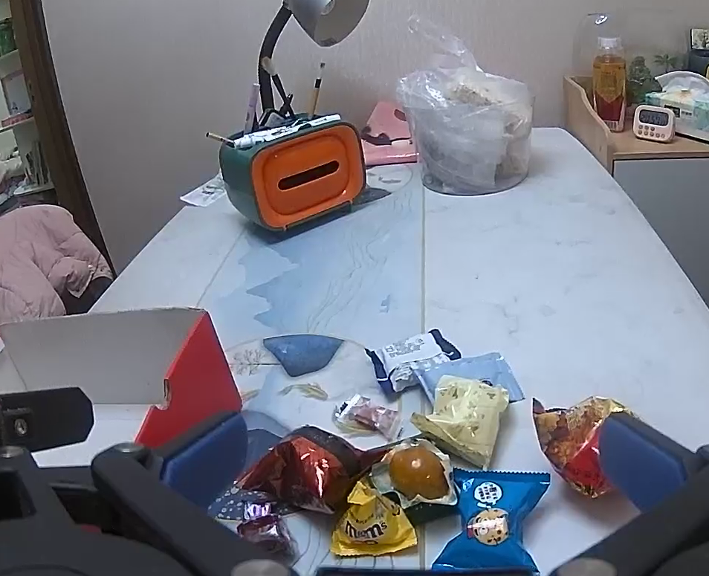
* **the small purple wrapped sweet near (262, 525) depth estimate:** 364 mm
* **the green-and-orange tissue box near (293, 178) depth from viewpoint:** 795 mm
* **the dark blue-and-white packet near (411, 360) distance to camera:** 508 mm
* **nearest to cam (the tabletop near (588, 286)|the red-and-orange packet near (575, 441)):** the red-and-orange packet
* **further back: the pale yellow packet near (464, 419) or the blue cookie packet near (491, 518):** the pale yellow packet
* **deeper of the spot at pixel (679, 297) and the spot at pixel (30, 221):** the spot at pixel (30, 221)
